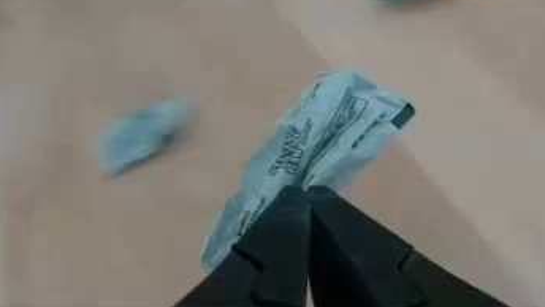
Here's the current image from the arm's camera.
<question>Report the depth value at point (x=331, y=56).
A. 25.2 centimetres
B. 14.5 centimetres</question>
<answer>A. 25.2 centimetres</answer>
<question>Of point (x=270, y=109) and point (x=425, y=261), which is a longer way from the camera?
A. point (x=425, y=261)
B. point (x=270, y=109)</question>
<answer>B. point (x=270, y=109)</answer>
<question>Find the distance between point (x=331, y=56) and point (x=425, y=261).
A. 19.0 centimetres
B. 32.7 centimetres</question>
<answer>A. 19.0 centimetres</answer>
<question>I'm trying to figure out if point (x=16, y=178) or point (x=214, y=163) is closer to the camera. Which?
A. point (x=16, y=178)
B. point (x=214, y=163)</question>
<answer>B. point (x=214, y=163)</answer>
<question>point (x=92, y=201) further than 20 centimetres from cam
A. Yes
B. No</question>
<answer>A. Yes</answer>
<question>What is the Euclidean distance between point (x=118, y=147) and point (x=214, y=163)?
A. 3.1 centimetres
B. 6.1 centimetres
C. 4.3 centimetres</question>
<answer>B. 6.1 centimetres</answer>
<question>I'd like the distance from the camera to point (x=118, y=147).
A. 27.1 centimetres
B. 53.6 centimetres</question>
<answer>A. 27.1 centimetres</answer>
